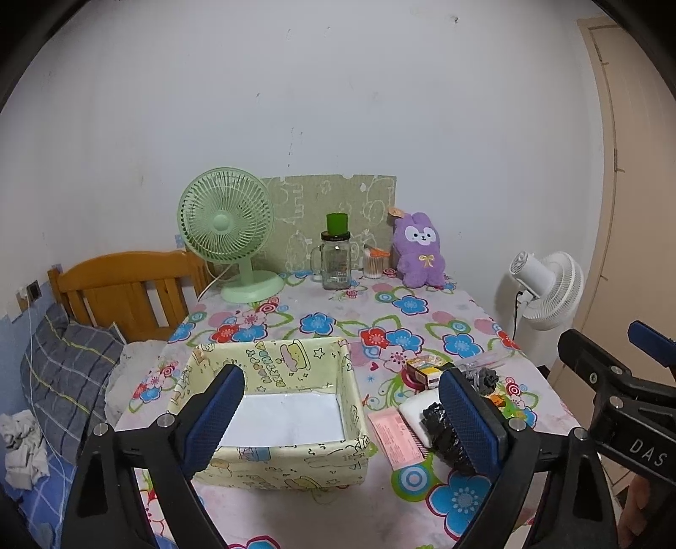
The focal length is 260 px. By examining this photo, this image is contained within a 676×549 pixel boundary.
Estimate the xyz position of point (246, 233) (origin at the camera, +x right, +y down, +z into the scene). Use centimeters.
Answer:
(-19.6, -12.8, 50.7)

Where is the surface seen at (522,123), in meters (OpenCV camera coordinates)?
(0.642, -0.606, 0.595)

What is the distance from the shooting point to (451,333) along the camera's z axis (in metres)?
0.480

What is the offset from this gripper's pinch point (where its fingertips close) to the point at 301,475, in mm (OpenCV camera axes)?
(-37, 135, 70)

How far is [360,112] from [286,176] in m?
0.280

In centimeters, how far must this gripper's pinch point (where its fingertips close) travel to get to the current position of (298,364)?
20.7

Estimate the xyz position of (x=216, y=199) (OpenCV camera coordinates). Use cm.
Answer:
(-24.8, -19.1, 45.4)

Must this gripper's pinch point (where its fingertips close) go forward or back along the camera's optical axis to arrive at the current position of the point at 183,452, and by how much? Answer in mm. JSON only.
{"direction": "back", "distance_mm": 73}

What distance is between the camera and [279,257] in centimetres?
76.4

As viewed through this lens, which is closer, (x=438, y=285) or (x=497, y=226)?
(x=438, y=285)

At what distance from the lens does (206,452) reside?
0.070 m

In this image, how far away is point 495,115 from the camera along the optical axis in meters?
0.590

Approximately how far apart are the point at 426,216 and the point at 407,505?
714 millimetres

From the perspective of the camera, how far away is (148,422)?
0.900ft

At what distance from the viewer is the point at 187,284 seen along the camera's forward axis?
2.487 ft

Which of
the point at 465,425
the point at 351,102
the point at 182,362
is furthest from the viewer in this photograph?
the point at 351,102

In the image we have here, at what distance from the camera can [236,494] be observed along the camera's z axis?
207 mm

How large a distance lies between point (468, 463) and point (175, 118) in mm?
1004

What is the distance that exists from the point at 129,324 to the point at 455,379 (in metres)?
1.110

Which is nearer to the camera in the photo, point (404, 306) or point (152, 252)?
point (404, 306)

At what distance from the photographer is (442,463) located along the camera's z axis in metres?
0.244

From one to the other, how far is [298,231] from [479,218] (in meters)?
0.590

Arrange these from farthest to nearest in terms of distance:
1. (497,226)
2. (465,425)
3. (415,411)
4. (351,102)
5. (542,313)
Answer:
(497,226)
(542,313)
(351,102)
(415,411)
(465,425)

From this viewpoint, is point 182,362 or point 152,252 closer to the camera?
point 182,362

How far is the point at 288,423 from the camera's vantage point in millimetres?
300

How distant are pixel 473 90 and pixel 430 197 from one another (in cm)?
42.1

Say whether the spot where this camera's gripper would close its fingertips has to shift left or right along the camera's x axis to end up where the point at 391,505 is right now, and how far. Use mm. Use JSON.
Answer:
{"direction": "right", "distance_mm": 53}
